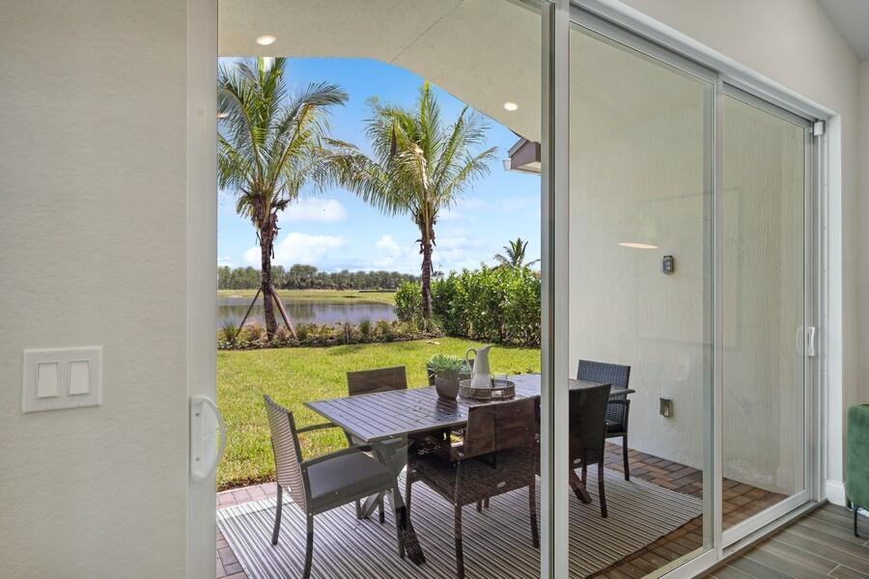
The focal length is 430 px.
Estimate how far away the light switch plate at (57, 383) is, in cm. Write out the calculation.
Edge pixels: (22, 379), (102, 379)
Physical size ≈ 15.3 cm
Size in the image = 102 - 22 = 80 px
Distance = focal length · physical size / size in the image = 430 · 15.3 / 80 = 82.2 cm
